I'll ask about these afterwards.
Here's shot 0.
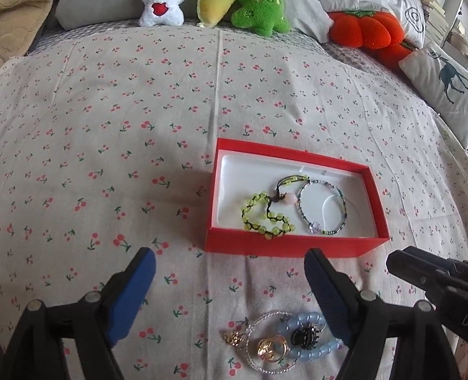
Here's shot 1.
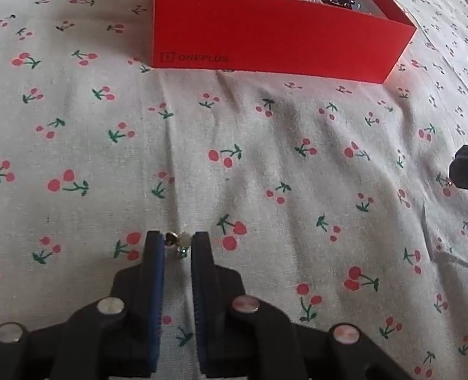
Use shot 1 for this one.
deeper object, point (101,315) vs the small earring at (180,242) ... The small earring at (180,242).
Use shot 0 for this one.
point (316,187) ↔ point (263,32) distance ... 47.6cm.
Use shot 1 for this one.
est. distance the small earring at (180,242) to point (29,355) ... 7.7cm.
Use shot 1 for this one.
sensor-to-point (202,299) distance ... 8.5cm.
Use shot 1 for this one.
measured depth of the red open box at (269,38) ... 17.8cm.
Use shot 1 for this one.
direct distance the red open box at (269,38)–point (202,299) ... 15.3cm.
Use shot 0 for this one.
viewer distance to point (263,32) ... 47.0cm.
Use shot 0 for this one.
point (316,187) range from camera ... 22.0cm.
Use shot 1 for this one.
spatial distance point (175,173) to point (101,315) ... 8.6cm.
